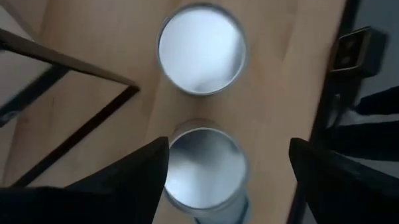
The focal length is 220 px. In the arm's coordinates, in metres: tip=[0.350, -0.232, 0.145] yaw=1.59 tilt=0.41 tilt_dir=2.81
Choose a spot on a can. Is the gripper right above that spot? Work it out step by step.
Can: at (206, 166)
Spot straight below the gripper: (217, 139)
Gap right in the image ≈ -0.008 m
Gap up in the image ≈ -0.020 m
Image right, in the arm's axes = (cos(yaw), sin(yaw)) = (cos(1.59), sin(1.59)) = (-0.019, 1.000)
Image up, in the arm's axes = (-sin(yaw), cos(yaw)) = (-1.000, -0.019)
Move = gap right · image right + gap up · image up = -0.008 · (-0.019, 1.000) + (-0.020) · (-1.000, -0.019) = (0.020, -0.008) m
Goal = tip + move = (0.350, -0.232) + (0.020, -0.008) = (0.370, -0.240) m
Distance to move = √(0.020² + (-0.008)²) = 0.022 m
Lined up (within 0.02 m)? 0.022 ≥ 0.02, so no
